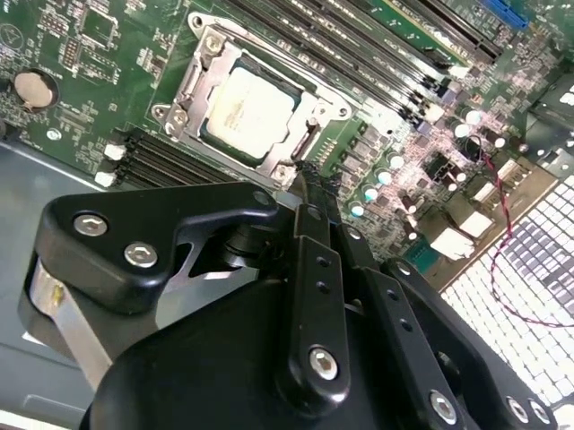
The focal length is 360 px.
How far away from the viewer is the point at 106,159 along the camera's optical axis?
21.0 cm

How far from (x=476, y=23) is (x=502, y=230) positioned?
11.8 centimetres

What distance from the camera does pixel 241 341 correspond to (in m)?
0.068

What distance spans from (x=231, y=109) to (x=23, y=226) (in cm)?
12.5

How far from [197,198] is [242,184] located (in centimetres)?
2.1

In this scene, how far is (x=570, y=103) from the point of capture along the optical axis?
0.188m

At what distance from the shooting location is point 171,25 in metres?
0.188

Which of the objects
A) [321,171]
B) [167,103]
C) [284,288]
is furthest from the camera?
[321,171]

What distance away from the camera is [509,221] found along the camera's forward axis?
0.632ft

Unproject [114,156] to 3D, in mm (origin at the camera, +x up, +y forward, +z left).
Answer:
(33, 207, 100)

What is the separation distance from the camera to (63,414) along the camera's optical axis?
0.406 feet

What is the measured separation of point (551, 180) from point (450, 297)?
0.294 feet

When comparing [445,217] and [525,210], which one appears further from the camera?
[445,217]

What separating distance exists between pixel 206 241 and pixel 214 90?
12.0 centimetres

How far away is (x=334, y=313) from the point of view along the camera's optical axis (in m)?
0.076

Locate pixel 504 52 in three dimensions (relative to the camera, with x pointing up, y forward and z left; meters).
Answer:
(0.089, 0.194, -0.121)

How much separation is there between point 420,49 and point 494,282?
137mm

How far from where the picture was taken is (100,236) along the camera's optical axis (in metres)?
0.071

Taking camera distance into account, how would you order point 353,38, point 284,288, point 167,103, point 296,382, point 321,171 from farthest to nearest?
point 321,171, point 167,103, point 353,38, point 284,288, point 296,382

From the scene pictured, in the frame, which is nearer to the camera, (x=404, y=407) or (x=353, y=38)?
(x=404, y=407)

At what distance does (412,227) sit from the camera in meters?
0.246

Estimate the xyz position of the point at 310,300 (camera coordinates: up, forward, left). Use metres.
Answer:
(-0.019, 0.076, -0.005)

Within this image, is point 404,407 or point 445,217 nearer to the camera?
point 404,407
